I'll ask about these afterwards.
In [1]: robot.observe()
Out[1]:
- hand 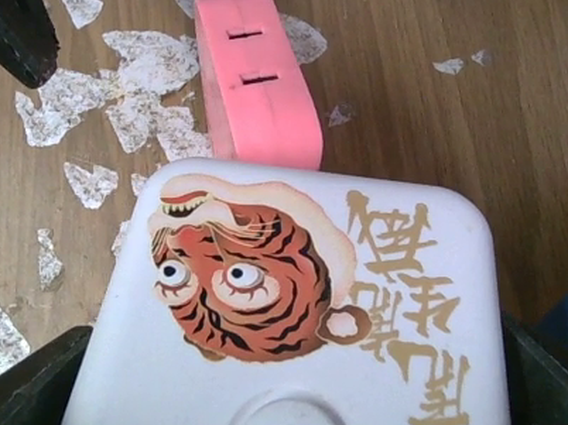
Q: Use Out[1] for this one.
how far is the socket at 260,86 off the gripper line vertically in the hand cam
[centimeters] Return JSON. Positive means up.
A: {"up_cm": 4}
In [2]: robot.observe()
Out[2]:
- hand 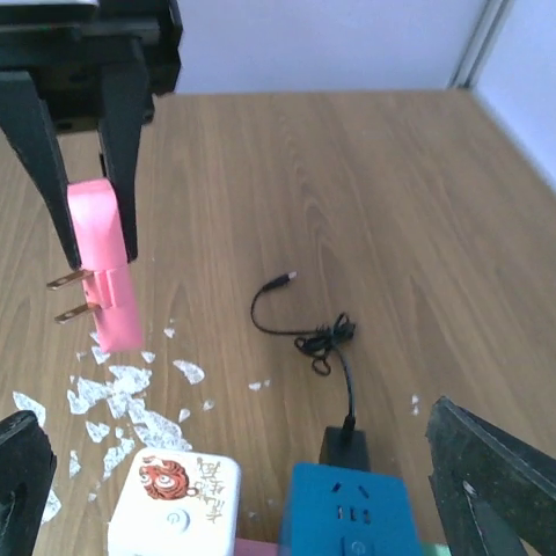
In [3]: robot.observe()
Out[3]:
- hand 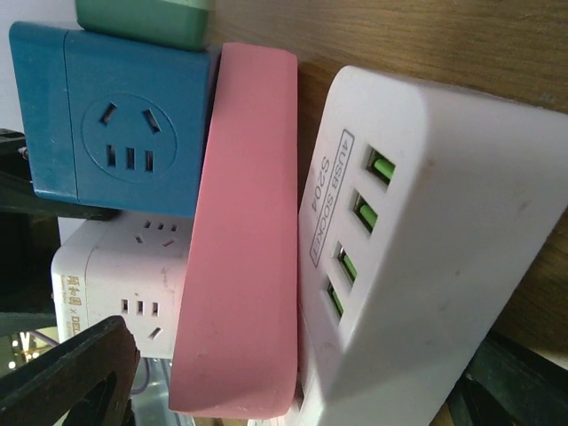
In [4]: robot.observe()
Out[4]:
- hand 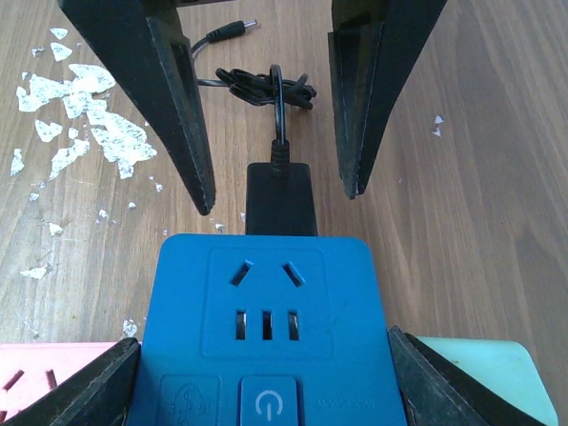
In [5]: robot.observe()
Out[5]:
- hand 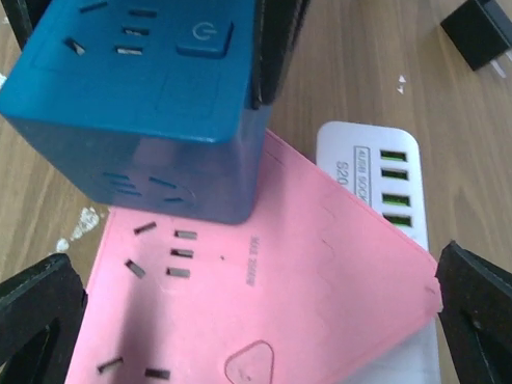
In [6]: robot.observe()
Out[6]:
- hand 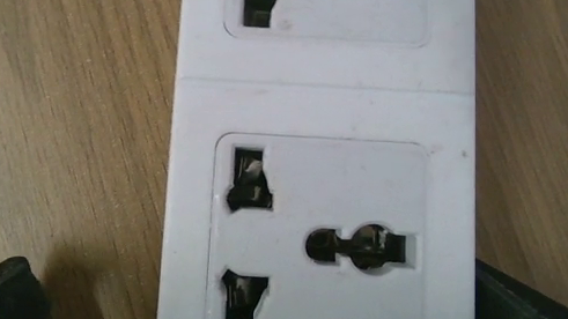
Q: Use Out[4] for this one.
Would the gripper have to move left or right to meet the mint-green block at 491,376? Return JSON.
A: {"answer": "right"}
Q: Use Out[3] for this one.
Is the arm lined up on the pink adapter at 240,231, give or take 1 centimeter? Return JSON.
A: {"answer": false}
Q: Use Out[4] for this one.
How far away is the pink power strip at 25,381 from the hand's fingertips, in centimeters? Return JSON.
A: {"answer_cm": 10}
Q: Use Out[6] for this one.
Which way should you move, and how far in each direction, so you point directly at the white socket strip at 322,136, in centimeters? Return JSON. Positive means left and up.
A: {"left_cm": -1, "up_cm": 4}
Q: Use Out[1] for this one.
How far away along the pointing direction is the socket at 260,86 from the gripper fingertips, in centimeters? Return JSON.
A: {"answer_cm": 3}
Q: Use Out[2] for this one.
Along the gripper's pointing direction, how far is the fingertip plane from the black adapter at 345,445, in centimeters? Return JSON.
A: {"answer_cm": 13}
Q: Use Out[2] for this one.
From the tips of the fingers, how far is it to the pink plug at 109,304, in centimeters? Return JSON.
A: {"answer_cm": 9}
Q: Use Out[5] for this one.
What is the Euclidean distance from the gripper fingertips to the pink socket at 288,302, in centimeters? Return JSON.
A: {"answer_cm": 4}
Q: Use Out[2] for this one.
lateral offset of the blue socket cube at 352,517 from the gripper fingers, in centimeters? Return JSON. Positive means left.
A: {"left_cm": -5}
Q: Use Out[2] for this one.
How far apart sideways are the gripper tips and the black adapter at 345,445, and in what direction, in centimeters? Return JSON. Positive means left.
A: {"left_cm": -7}
